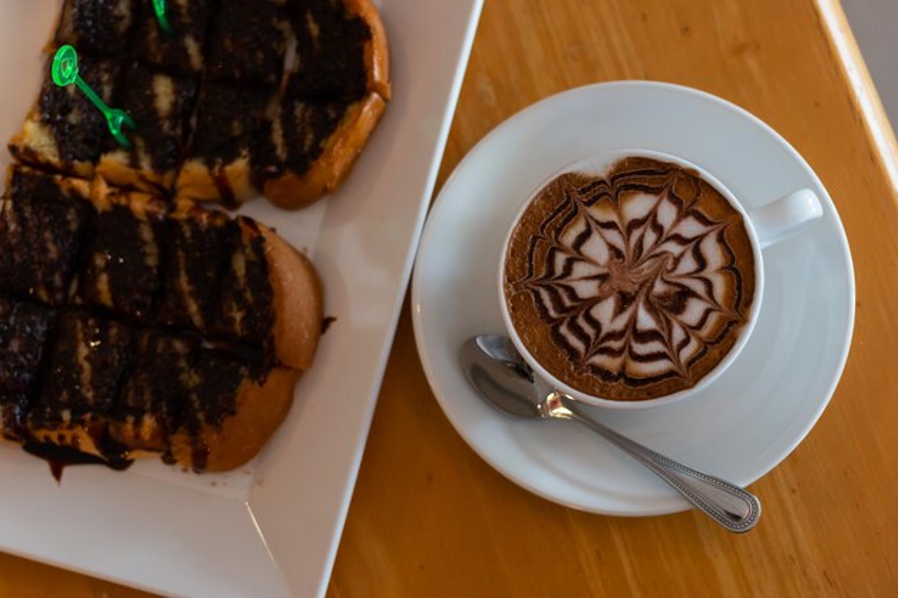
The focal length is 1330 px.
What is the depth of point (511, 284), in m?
0.457
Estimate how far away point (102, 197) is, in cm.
53.3
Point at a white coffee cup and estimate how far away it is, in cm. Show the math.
Pixel: (759, 238)
Opposite edges: (515, 344), (814, 195)
Size in pixels = sqrt((814 - 515)**2 + (344 - 195)**2) = 334 px
Real size ~ 11.1 cm
Distance = focal length * real size / size in pixels = 1330 * 11.1 / 334 = 44.2 cm
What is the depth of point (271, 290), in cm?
50.5
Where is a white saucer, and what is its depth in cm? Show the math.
Pixel: (696, 422)
Opposite edges: (446, 185), (821, 409)
Size in pixels = sqrt((821 - 446)**2 + (409 - 185)**2) = 437 px
Real size ~ 15.5 cm
Distance = focal length * real size / size in pixels = 1330 * 15.5 / 437 = 47.2 cm
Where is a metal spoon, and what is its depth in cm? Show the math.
Pixel: (551, 403)
Opposite edges: (462, 352), (755, 521)
Size in pixels = sqrt((755 - 462)**2 + (521 - 352)**2) = 338 px
Real size ~ 12.0 cm
Distance = focal length * real size / size in pixels = 1330 * 12.0 / 338 = 47.2 cm
